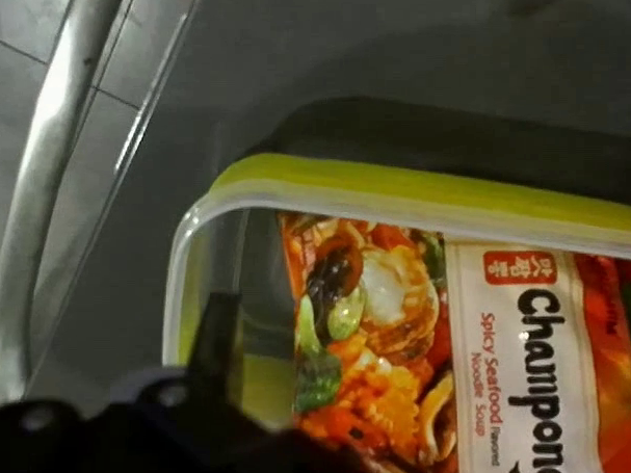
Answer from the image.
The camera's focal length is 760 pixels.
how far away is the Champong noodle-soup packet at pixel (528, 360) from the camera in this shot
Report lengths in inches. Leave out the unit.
11.6
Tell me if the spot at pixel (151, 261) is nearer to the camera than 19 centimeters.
No
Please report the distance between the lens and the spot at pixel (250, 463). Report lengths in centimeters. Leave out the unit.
9.1
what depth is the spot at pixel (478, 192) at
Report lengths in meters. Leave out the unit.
0.309
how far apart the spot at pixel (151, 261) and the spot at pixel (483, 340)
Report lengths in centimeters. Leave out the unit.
15.6
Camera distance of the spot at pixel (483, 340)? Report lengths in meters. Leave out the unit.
0.295
